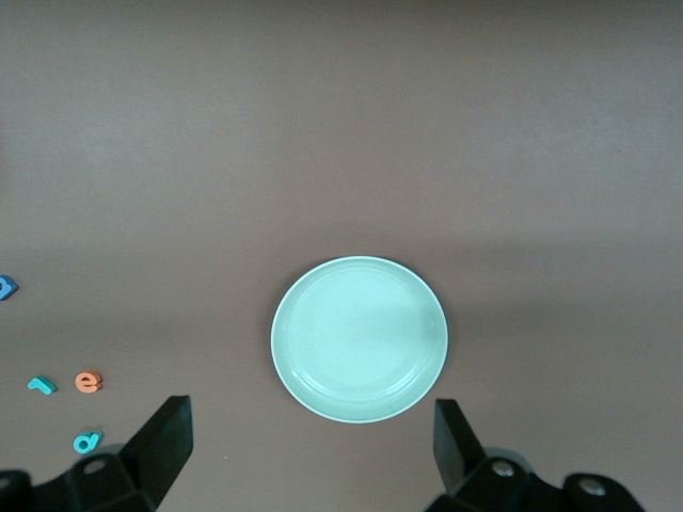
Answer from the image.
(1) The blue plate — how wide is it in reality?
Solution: roughly 19.7 cm
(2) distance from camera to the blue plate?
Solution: roughly 48.3 cm
